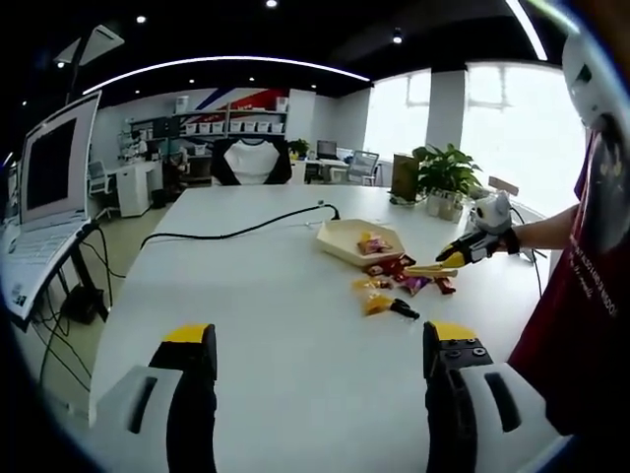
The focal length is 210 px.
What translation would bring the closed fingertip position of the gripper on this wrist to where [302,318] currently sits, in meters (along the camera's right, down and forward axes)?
(-0.023, 0.066, 0.145)

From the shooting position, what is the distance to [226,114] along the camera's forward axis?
12.319ft

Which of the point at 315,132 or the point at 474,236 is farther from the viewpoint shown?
the point at 315,132

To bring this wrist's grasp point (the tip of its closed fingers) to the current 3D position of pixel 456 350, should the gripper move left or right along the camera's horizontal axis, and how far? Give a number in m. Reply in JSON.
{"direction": "right", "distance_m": 0.065}

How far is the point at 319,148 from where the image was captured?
123.28 inches

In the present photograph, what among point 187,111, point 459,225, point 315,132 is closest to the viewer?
point 459,225

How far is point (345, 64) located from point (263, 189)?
3.669 meters

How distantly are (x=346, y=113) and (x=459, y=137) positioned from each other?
313.1cm

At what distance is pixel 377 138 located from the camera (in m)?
3.579

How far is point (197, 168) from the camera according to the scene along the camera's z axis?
390.6 centimetres

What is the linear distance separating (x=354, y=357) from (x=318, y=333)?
0.188ft

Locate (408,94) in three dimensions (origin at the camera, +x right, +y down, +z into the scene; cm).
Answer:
(146.3, -235.1, 267.3)

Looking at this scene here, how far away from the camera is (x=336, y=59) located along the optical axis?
9.113 feet

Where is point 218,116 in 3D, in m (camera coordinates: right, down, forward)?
(-2.384, -2.717, 3.809)

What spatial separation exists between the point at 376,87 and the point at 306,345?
14.874 ft

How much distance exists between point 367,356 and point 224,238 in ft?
1.295

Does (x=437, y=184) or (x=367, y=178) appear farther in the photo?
(x=367, y=178)

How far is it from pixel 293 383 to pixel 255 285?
0.181 meters

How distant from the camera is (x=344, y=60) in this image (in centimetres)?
277.8

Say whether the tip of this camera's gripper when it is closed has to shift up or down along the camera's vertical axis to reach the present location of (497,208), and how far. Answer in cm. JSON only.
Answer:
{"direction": "up", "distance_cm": 9.9}

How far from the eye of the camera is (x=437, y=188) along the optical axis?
0.855 metres

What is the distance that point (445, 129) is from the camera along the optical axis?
84.88 inches

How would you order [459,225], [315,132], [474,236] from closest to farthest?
[474,236] < [459,225] < [315,132]

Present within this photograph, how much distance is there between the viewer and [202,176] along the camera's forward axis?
399.6 cm

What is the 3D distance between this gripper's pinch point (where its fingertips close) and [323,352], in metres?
0.133

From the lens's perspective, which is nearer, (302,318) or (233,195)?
(302,318)

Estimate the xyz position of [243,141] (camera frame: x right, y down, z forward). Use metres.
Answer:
(-0.444, -0.532, 1.047)
